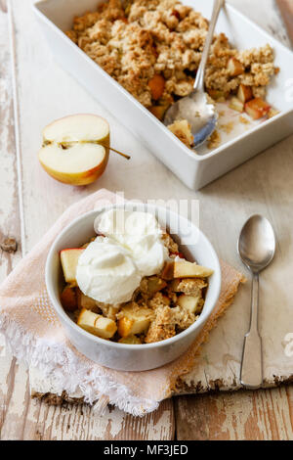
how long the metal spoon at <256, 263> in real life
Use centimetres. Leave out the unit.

13.0

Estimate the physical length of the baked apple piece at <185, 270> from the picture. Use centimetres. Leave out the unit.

3.3

